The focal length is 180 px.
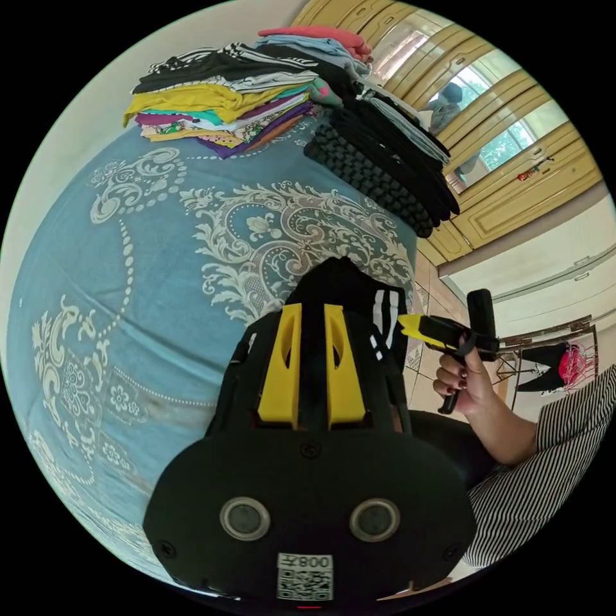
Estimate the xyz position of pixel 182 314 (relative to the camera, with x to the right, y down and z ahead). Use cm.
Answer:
(-23.7, 0.1, 28.4)

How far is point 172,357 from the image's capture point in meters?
0.266

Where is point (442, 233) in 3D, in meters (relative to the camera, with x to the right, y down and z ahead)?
(1.269, -0.770, 1.355)

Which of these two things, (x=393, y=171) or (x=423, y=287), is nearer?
(x=393, y=171)

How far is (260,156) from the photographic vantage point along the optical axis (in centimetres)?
39.6

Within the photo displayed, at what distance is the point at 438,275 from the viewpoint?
1.913 metres

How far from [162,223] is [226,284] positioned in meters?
0.221

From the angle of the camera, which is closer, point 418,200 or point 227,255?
point 227,255

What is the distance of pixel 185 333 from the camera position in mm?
281

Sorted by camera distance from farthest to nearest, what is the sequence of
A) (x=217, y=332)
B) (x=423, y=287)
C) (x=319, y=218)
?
(x=423, y=287), (x=319, y=218), (x=217, y=332)

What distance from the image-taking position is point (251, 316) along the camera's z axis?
0.328 meters

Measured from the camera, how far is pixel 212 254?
1.045 ft

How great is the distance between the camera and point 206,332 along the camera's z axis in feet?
0.970

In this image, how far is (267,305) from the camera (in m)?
0.341

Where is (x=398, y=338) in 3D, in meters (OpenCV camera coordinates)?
(0.207, 0.059, 0.394)

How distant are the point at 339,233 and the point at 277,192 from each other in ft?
0.627

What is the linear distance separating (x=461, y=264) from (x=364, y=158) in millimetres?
2023

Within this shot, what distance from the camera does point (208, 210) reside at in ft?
1.072

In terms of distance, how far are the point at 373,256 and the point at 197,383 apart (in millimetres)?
500

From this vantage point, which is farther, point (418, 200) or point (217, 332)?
point (418, 200)

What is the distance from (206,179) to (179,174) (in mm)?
87

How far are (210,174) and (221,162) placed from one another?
2.38 inches

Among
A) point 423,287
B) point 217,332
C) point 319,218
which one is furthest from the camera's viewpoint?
point 423,287
